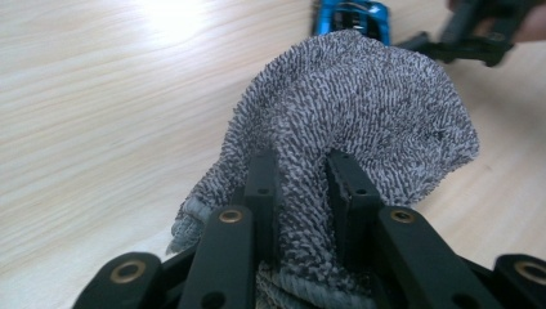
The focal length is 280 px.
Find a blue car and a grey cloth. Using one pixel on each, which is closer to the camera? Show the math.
Blue car: pixel (361, 16), depth ≈ 22.0 cm
Grey cloth: pixel (357, 102), depth ≈ 9.6 cm
Depths: 9.6 < 22.0
Closer to the camera: grey cloth
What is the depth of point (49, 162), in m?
0.155
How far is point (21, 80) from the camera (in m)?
0.175
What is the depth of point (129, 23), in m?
0.214
